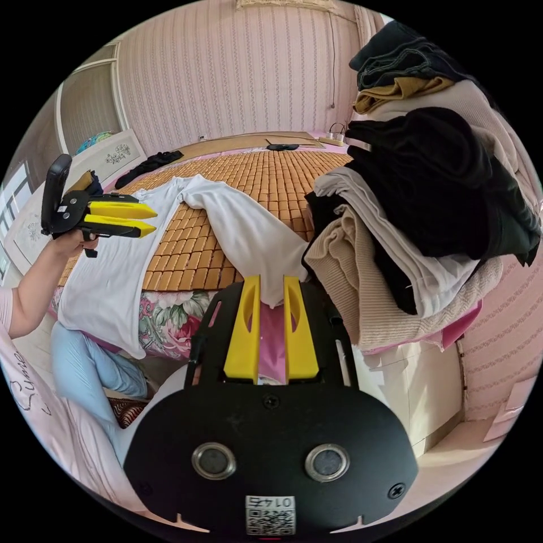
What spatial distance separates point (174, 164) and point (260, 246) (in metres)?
1.16

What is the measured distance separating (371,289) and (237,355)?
158 mm

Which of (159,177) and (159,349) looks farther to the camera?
(159,177)

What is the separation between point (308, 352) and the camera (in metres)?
0.07

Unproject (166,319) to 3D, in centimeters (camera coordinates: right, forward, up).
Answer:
(-19.2, 24.2, -7.6)

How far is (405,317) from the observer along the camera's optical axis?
13.4 cm

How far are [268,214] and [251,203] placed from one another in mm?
72

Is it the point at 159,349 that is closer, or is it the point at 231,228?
the point at 159,349

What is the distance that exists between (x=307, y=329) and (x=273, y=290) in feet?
0.56

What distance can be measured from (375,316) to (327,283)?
0.07 m

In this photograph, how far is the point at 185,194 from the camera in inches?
17.37

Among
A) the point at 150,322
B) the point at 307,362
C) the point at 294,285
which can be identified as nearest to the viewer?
the point at 307,362

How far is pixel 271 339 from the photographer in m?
0.23

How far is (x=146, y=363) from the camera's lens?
2.187 feet

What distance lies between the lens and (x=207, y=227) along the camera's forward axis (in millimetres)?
357

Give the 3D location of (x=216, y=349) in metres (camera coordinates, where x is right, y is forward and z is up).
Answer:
(-0.026, 0.066, -0.033)

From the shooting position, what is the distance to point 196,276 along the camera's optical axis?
0.913ft

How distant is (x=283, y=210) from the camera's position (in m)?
0.38

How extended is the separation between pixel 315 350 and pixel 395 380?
1.05 metres

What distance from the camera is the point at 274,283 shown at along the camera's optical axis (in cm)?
25.4

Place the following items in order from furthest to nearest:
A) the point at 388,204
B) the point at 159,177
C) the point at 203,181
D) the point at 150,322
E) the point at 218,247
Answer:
the point at 159,177
the point at 203,181
the point at 218,247
the point at 150,322
the point at 388,204

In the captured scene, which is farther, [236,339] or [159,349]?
[159,349]

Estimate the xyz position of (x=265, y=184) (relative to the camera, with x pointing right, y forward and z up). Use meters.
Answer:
(-0.025, 0.486, 0.315)
